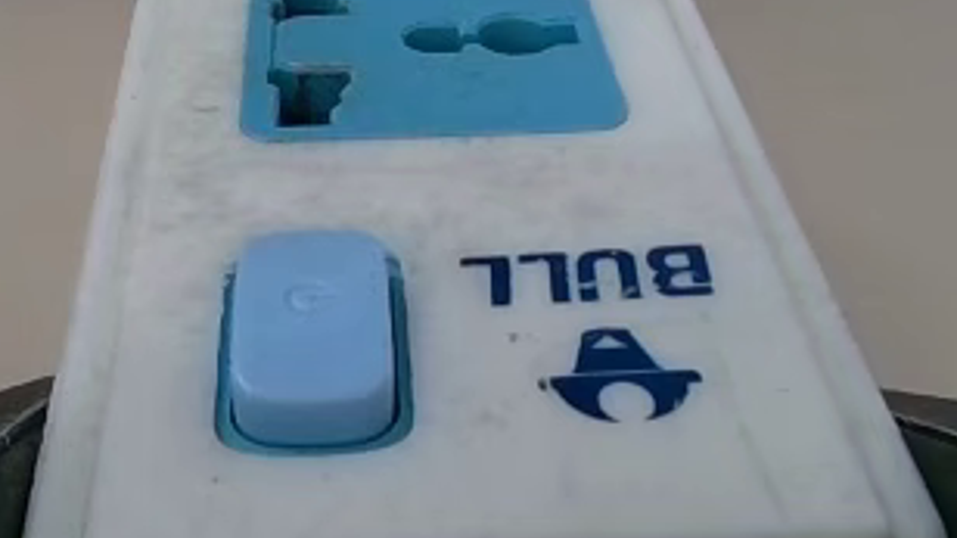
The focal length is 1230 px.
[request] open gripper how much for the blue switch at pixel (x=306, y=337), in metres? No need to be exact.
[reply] Roughly 0.01 metres
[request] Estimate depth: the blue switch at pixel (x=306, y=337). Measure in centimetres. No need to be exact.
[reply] Roughly 8 centimetres
